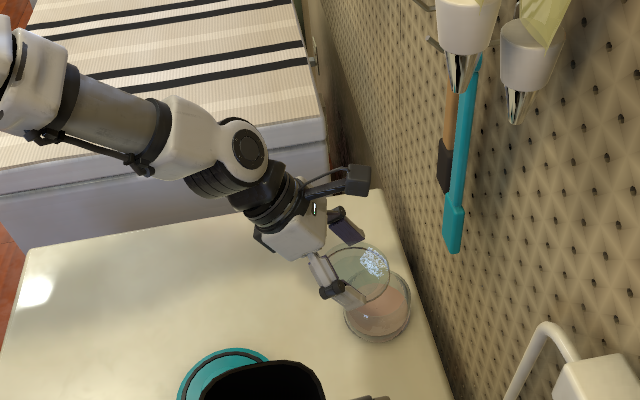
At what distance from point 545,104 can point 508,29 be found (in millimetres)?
72

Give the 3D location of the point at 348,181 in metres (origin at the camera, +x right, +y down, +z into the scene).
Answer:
(0.028, -0.018, 0.556)

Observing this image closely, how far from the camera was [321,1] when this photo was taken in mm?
1530

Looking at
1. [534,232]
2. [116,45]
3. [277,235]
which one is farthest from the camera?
[116,45]

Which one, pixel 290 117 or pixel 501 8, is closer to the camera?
pixel 501 8

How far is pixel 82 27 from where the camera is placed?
1.237 m

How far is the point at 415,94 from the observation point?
2.246 ft

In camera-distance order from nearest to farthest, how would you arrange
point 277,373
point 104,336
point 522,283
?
point 277,373 → point 522,283 → point 104,336

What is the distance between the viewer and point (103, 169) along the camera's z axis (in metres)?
0.952

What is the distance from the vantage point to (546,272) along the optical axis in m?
0.400

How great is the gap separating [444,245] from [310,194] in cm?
18.9

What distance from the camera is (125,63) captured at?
3.660 ft

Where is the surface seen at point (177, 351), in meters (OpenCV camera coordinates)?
(-0.183, 0.195, 0.734)

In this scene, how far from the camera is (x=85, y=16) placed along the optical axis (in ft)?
4.174

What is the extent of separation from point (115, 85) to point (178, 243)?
0.381m

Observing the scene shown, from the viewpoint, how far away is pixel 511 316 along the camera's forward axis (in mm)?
486

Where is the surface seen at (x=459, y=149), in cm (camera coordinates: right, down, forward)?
(10.7, -3.9, 43.8)

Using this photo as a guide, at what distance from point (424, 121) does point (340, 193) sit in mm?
1318

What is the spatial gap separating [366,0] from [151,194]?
49.0 centimetres

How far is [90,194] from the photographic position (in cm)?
98.5

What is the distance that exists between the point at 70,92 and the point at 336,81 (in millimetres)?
1128

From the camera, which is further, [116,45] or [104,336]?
[116,45]

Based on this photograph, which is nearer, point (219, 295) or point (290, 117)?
point (219, 295)
